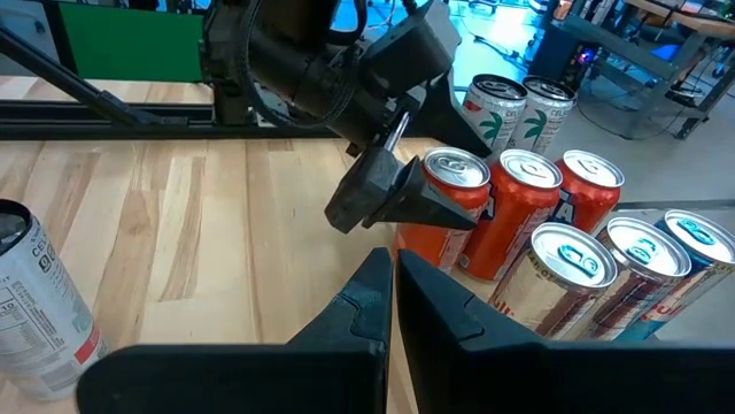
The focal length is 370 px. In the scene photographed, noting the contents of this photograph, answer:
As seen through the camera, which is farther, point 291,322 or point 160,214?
point 160,214

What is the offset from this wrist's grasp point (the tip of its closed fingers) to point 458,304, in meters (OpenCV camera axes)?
(0.007, 0.001, -0.038)

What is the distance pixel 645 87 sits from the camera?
3.063m

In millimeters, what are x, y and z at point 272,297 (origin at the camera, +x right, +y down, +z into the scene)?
(-93, 95, 375)

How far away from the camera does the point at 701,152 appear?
9.303 feet

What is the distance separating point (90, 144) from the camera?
20.06 inches

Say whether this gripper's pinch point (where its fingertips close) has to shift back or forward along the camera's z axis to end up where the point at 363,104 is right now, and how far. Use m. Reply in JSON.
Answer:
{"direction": "forward", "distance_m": 0.142}

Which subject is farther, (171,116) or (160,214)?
(171,116)

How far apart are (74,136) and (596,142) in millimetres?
3033

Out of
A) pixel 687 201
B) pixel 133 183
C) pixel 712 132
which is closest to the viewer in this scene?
pixel 133 183

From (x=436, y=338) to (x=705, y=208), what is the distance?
2.981m

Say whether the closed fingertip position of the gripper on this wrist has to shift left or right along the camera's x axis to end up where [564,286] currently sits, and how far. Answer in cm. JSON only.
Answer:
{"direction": "right", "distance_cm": 10.4}

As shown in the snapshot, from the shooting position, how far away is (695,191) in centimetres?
237.0

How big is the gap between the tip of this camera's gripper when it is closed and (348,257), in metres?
0.326

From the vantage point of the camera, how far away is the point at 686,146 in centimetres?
287.1

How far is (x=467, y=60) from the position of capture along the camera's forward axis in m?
3.489

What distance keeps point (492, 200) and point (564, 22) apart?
140.15 inches

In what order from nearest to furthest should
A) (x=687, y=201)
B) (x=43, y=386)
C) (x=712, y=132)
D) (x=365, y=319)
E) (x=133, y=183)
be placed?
1. (x=365, y=319)
2. (x=43, y=386)
3. (x=133, y=183)
4. (x=687, y=201)
5. (x=712, y=132)

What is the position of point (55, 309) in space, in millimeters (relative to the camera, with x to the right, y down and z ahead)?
(-194, 67, 231)

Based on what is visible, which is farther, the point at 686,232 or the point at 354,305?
the point at 686,232

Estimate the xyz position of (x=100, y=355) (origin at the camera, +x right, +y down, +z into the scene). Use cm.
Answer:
(-20.9, 12.1, 29.1)

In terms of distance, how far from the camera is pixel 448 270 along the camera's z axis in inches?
13.65

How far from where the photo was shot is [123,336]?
321 mm

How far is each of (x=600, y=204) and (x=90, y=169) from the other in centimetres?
57.6

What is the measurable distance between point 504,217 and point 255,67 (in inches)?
9.02

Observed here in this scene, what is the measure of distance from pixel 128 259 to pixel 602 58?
395.6cm

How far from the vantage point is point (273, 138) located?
23.25 inches
